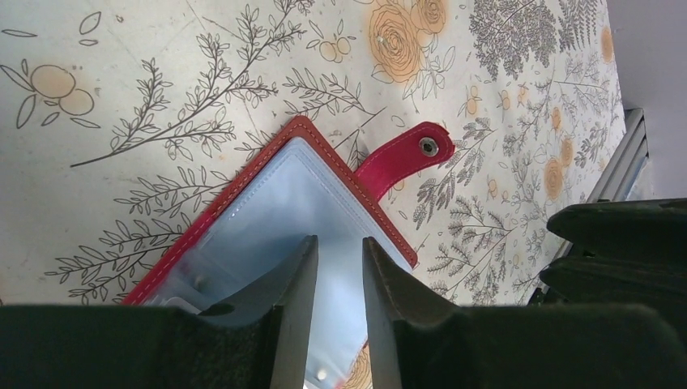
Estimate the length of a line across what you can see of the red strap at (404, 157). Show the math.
Actual span: about 4.7 cm
Opposite edges: (363, 183), (448, 132)
Span in pixels = sqrt((448 - 363)^2 + (183 - 132)^2) = 99 px
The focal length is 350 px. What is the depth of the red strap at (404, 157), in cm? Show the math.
Depth = focal length * actual span / span in pixels = 350 * 4.7 / 99 = 16.6 cm
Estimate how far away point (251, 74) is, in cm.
14.1
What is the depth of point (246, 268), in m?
0.133
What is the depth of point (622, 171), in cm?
44.0
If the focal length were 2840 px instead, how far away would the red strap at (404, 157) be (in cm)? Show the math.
Depth = focal length * actual span / span in pixels = 2840 * 4.7 / 99 = 134.8 cm
